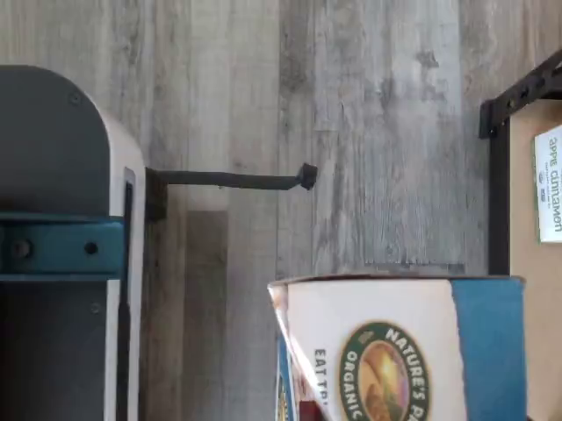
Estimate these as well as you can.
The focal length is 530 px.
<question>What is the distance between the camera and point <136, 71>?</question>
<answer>0.725 m, roughly.</answer>
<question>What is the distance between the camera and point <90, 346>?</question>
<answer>0.377 m, roughly.</answer>
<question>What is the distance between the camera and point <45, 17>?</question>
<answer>0.732 m, roughly.</answer>
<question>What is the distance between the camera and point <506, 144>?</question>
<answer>0.646 m, roughly.</answer>
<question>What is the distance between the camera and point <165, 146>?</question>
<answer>0.715 m, roughly.</answer>
